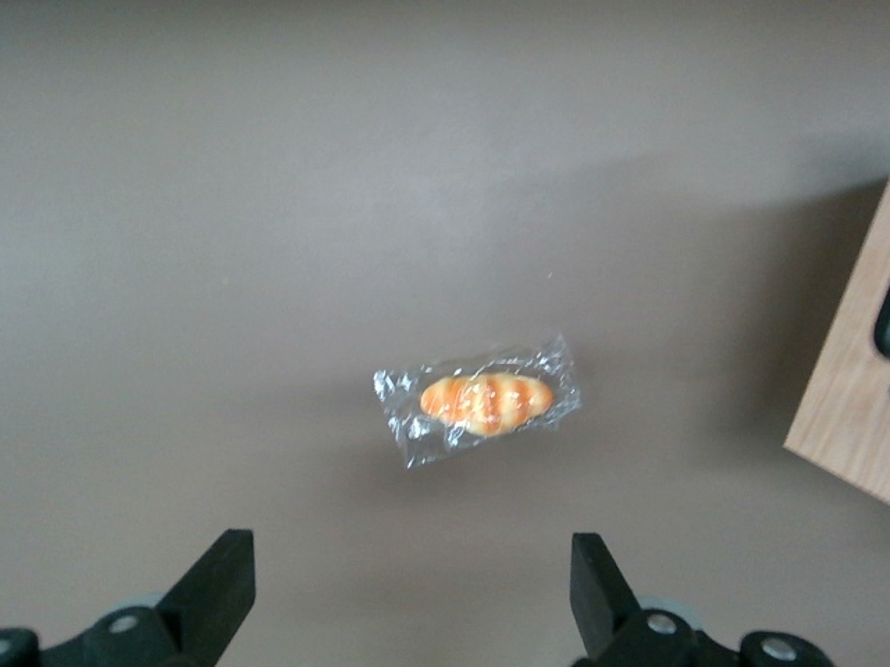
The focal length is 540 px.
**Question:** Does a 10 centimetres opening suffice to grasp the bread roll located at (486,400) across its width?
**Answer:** Yes.

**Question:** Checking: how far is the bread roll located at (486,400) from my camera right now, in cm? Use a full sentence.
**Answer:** Along the camera's viewing axis, the bread roll located at (486,400) is 53.2 centimetres out.

